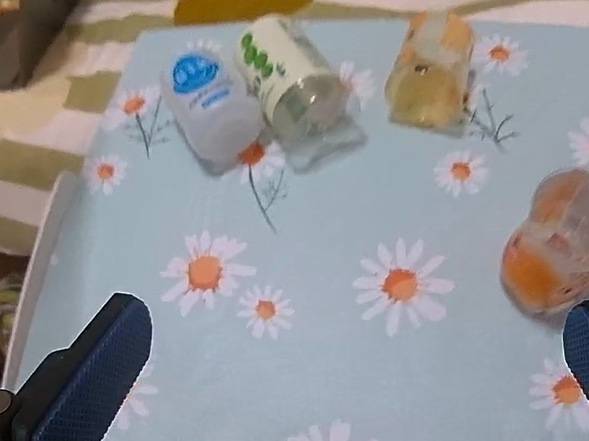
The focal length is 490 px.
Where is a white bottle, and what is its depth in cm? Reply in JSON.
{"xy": [219, 119], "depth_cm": 34.0}
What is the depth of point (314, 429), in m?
0.259
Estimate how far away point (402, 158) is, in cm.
37.6
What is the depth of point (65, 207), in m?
0.326
